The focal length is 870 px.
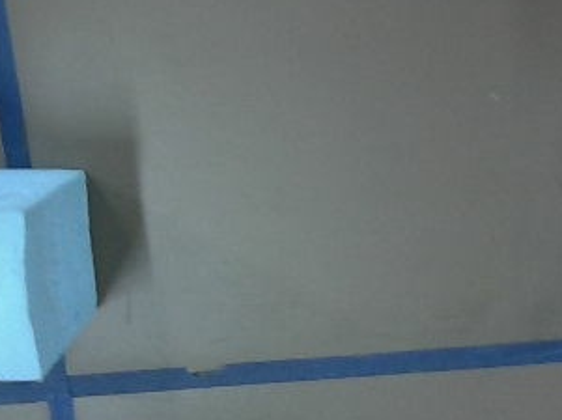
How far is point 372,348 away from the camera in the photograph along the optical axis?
0.358 m

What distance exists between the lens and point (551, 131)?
1.069ft

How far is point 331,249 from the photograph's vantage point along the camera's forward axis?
0.348 meters

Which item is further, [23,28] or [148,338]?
[148,338]

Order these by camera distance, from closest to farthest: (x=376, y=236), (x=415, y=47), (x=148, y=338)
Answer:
(x=415, y=47), (x=376, y=236), (x=148, y=338)

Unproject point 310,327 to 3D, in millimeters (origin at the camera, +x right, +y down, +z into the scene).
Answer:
(12, 48, 358)

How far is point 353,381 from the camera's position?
0.363 metres

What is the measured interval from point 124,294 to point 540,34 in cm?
19.4

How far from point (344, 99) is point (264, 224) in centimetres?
6.0

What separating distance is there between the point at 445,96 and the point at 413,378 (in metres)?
0.118

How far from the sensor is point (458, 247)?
343 mm

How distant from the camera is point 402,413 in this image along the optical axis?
1.198 ft

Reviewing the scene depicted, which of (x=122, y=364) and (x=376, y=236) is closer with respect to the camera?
(x=376, y=236)

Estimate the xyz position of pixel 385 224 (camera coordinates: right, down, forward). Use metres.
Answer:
(0.041, 0.006, 0.343)

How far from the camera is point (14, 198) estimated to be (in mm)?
308

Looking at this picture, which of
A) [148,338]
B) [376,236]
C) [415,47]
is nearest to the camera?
[415,47]

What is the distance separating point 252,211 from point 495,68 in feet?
0.360

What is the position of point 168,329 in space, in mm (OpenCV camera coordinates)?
(-46, 49, 365)

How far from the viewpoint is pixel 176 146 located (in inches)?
13.48

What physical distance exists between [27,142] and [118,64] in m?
0.049

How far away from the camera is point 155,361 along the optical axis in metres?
0.369

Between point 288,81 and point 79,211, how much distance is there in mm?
96

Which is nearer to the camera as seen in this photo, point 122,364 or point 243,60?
point 243,60
